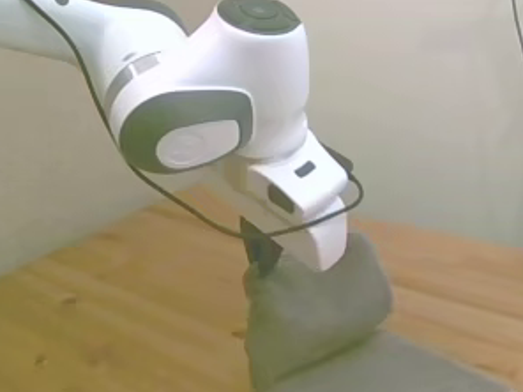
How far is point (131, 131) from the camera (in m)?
0.543
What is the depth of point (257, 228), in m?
0.740
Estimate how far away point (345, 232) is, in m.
0.667
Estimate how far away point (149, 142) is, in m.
0.543
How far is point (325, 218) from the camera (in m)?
0.641
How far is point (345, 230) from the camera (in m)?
0.666
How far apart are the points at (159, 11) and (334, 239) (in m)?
0.267
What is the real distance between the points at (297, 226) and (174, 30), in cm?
21.9
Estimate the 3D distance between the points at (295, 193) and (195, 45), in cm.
16.3
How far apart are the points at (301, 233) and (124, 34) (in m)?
0.248
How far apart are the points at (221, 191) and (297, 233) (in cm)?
11.1
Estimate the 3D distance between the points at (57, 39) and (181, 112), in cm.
13.9
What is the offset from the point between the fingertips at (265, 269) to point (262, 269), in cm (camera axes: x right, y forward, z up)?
-0.3, -2.0, 0.5
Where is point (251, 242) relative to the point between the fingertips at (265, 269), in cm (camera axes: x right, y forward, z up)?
-1.4, -3.2, 3.7
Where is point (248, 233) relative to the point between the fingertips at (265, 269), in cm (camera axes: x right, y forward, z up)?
-1.7, -3.6, 4.7
